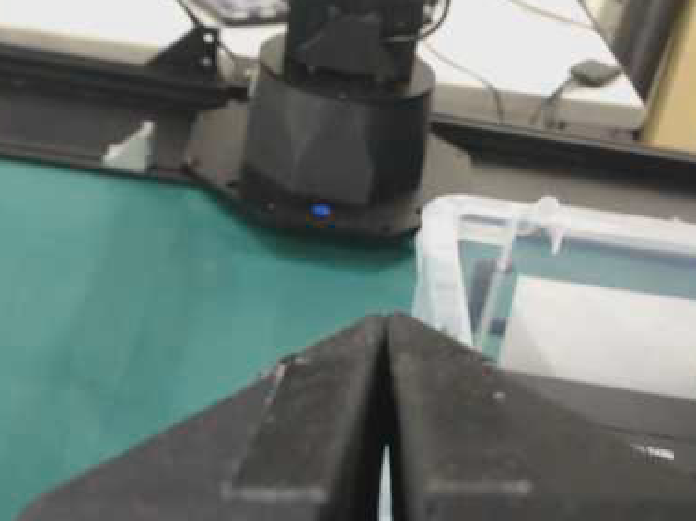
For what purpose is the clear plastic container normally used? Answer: It is normally used for storing or holding items.
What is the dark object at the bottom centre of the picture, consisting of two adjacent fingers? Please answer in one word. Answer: Gripper
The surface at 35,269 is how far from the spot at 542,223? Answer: ~328 mm.
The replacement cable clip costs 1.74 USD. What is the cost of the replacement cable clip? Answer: The replacement cable clip costs 1.74 USD.
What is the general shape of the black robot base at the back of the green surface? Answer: It is roughly cylindrical.
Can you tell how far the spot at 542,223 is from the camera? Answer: ~477 mm.
